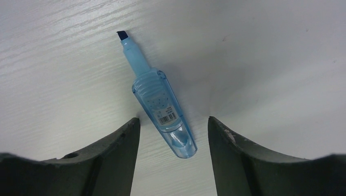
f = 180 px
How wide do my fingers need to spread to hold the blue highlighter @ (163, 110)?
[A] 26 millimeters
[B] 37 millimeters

A

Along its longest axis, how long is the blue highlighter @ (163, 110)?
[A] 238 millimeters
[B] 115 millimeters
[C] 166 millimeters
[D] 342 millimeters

B

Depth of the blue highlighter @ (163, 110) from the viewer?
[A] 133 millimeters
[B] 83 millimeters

A

